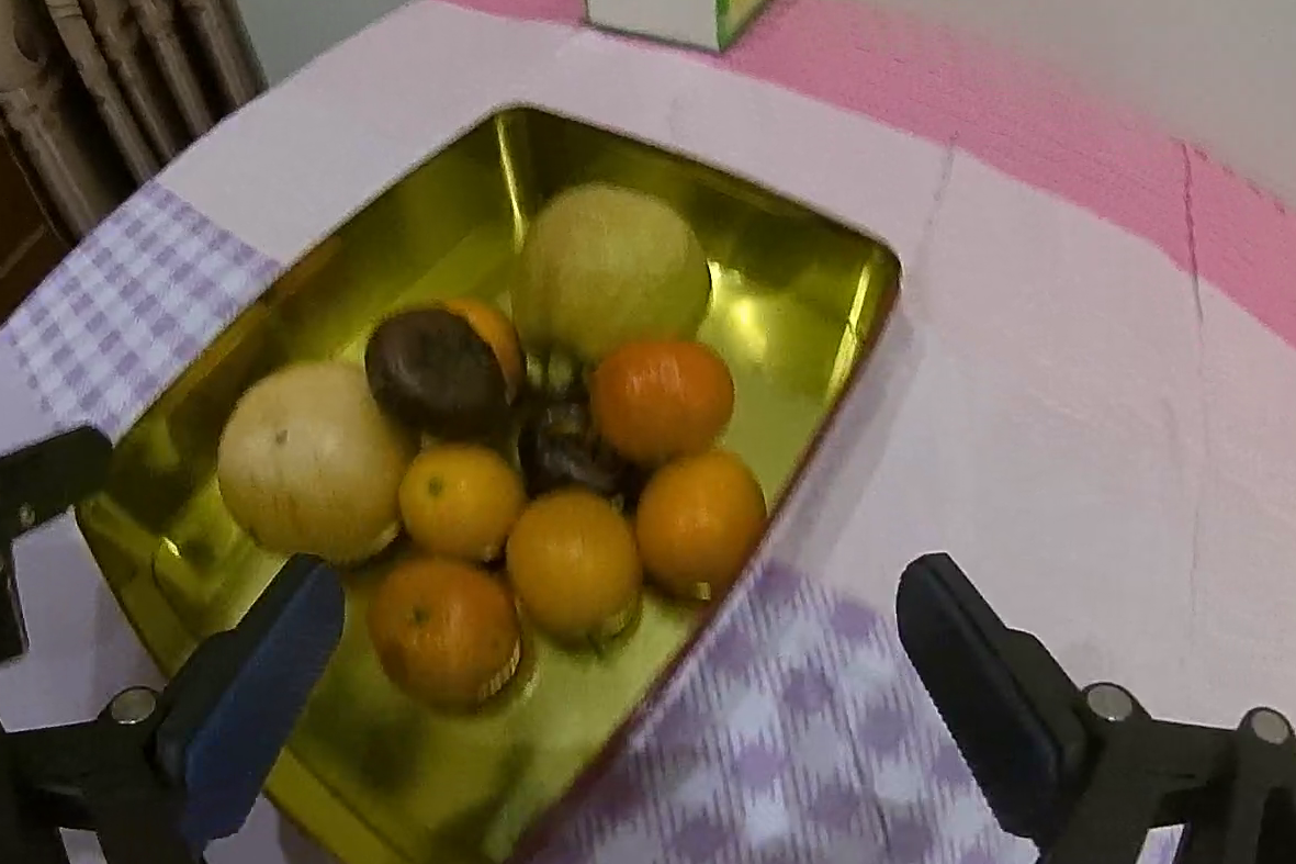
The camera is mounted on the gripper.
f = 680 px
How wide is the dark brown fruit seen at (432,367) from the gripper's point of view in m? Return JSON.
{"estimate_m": 0.038}

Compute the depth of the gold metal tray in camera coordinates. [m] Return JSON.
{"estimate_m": 0.156}

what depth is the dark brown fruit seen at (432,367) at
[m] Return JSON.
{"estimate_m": 0.176}

